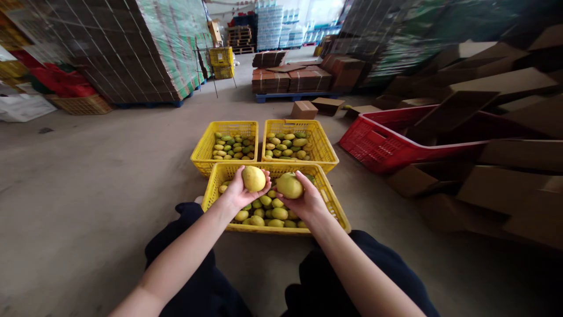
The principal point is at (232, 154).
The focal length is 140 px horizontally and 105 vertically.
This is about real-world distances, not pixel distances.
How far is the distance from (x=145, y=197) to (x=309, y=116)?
1490 mm

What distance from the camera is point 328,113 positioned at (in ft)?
4.724

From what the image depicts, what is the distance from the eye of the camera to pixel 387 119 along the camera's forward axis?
103.6 centimetres

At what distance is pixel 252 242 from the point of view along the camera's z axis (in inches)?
24.59

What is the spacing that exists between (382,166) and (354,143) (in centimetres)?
25.0

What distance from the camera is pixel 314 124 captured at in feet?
3.086

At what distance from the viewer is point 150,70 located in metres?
1.464

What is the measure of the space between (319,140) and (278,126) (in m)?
0.310

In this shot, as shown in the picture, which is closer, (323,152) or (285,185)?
(285,185)

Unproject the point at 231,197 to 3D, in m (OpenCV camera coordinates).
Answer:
(-0.002, 0.112, 0.275)

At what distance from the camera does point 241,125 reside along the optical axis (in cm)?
103.6

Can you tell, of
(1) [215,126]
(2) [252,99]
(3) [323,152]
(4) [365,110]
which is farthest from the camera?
(2) [252,99]

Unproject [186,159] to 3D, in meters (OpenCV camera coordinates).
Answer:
(-0.368, 0.048, 1.094)

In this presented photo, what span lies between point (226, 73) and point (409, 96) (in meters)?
2.652

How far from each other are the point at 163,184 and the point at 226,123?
2.321ft

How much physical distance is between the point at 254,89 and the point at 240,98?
1.011ft

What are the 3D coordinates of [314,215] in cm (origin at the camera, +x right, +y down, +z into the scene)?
(15.0, 14.7, 25.7)

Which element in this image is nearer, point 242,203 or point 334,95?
point 242,203

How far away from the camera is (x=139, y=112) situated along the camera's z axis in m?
2.000

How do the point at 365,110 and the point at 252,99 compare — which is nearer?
the point at 365,110

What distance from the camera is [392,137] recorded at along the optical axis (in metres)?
0.764

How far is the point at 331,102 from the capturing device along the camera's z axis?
4.730ft

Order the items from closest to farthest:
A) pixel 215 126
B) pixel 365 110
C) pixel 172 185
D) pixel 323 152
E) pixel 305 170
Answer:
pixel 305 170 → pixel 323 152 → pixel 172 185 → pixel 215 126 → pixel 365 110
